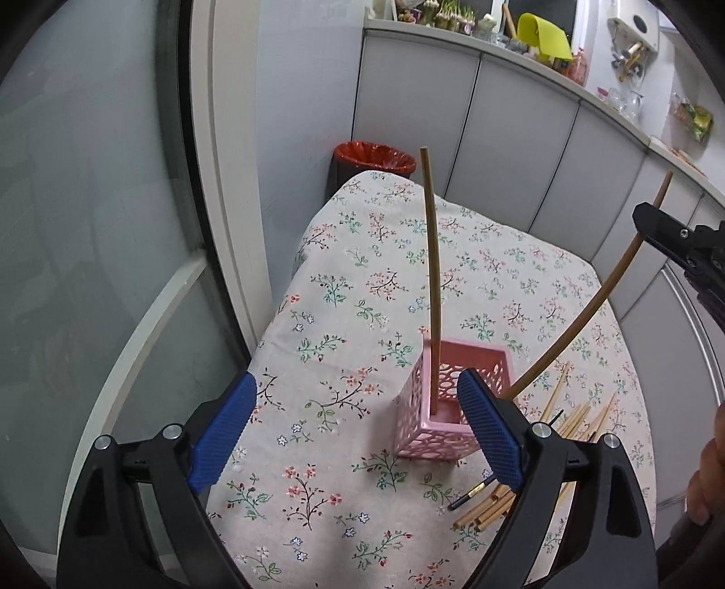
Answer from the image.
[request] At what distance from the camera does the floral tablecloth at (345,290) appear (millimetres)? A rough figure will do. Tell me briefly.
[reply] Around 347 mm.
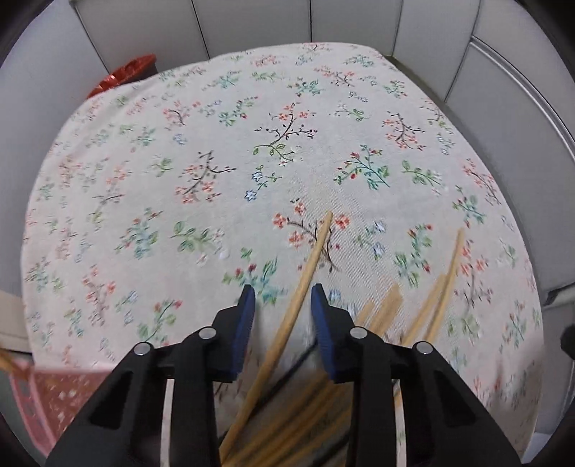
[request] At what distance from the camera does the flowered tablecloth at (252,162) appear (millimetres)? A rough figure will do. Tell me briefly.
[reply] Around 177 mm.
